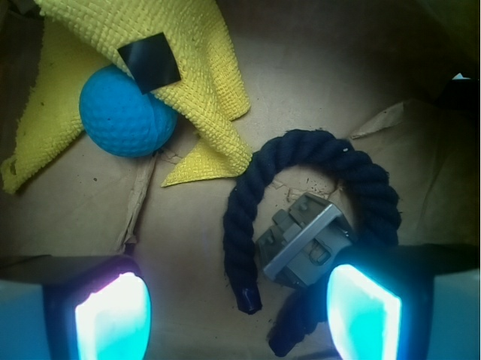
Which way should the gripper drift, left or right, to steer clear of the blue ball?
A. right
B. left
A. right
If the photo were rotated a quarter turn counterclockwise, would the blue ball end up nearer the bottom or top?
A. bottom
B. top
A. bottom
